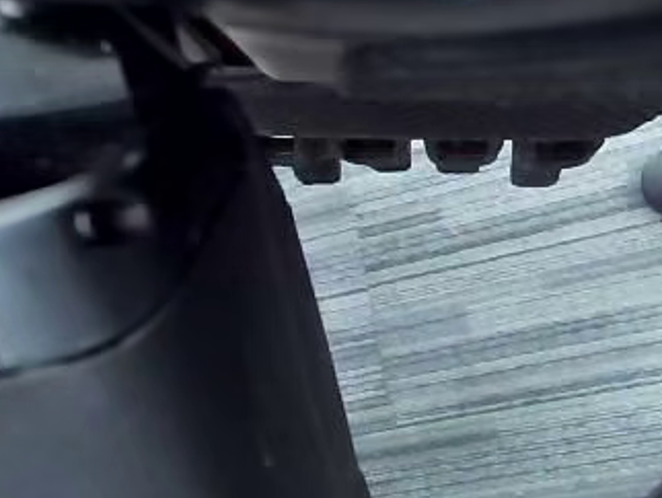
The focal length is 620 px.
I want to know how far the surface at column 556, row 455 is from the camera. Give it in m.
0.570 m.
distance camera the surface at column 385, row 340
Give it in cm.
65.0 cm.
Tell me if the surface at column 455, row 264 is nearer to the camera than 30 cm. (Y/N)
N.
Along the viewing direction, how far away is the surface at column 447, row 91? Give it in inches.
2.6 in.
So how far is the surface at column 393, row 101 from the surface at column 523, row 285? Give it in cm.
56.0 cm.
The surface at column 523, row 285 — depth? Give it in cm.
60.5 cm.
